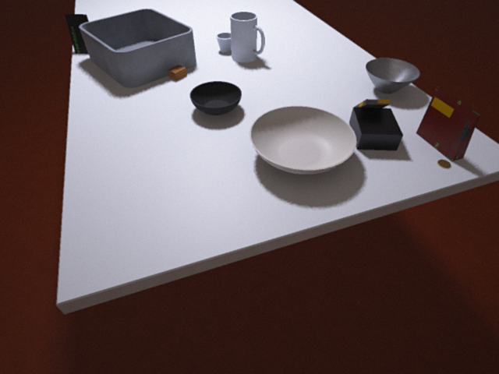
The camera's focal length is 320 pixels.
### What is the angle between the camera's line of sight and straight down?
44°

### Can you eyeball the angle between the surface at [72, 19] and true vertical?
13°

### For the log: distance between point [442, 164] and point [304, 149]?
25.6 cm

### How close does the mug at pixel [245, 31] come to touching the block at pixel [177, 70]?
14.9 cm

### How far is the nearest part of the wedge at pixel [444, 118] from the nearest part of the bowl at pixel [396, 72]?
11.5 cm

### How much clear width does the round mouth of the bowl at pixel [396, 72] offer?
12.0 cm

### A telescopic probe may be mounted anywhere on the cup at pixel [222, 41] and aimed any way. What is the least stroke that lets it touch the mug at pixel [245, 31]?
0.9 cm

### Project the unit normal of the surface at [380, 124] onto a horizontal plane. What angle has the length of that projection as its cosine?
90°

